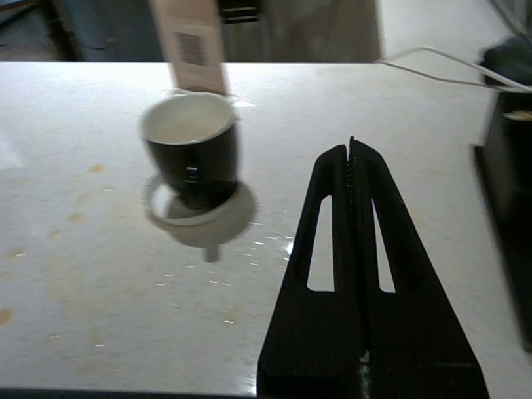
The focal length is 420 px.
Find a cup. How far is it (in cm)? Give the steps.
Pixel: (189, 124)
Endpoints: (173, 95), (226, 200)
Apparent size = sqrt((226 - 173)^2 + (200 - 95)^2) = 118 px
True size: about 12.1 cm
Distance from the camera = focal length * true size / apparent size = 420 * 12.1 / 118 = 43.1 cm
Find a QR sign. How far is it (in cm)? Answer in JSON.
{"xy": [191, 45], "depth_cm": 55.8}
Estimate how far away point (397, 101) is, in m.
0.58
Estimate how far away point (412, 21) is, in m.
0.81
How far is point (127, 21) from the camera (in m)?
1.66
